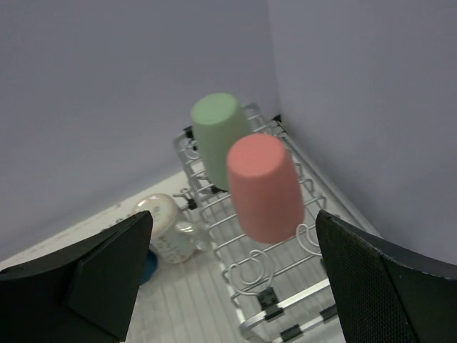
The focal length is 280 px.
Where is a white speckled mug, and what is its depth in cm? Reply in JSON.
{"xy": [175, 235], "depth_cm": 46.3}
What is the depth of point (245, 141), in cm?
26.0
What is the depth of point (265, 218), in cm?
27.1
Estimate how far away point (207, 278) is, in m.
0.55
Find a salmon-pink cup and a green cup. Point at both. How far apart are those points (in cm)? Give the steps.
Salmon-pink cup: at (264, 186), depth ≈ 24.2 cm
Green cup: at (219, 121), depth ≈ 28.6 cm
Difference across the image ≈ 7.6 cm
Depth difference = 28.6 - 24.2 = 4.4 cm
Distance = √(difference across the image² + depth difference²) = √(7.6² + 4.4²) = 8.8 cm
